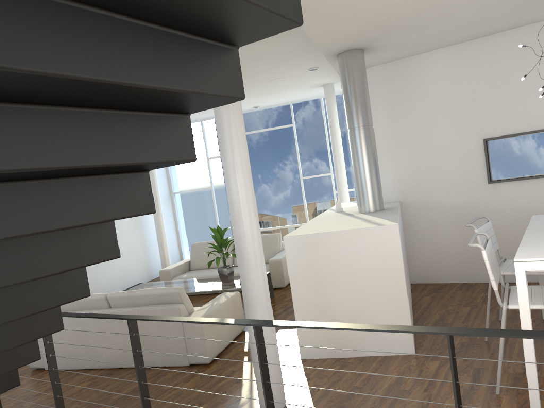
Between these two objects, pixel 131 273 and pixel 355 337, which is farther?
pixel 131 273

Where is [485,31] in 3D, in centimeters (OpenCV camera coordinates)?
(178, -155, 394)

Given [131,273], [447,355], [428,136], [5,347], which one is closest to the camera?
[5,347]

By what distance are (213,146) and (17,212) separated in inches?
262

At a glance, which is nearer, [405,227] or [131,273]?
[405,227]

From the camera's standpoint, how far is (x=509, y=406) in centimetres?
224

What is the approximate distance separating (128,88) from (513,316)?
3252mm

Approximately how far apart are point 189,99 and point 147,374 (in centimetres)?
250

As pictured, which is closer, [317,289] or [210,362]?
[317,289]

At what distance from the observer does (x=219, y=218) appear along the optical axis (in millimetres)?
8051

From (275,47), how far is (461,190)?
2157 mm

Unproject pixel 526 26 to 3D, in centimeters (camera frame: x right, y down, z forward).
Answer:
(213, -159, 394)

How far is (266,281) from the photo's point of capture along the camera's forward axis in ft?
8.25

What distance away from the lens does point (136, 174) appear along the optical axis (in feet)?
5.78

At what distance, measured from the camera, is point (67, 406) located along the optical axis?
9.82 ft

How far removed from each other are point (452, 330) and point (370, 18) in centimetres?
243

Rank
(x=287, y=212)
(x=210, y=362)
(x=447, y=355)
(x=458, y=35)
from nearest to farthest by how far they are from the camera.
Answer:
(x=447, y=355)
(x=210, y=362)
(x=458, y=35)
(x=287, y=212)

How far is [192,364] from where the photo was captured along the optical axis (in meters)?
3.37

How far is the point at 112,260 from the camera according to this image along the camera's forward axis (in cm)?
642

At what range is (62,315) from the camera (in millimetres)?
2366

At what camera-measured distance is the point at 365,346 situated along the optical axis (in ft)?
10.1

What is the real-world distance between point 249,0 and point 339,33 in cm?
242

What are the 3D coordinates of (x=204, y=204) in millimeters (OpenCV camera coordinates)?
(-1155, -207, 8095)
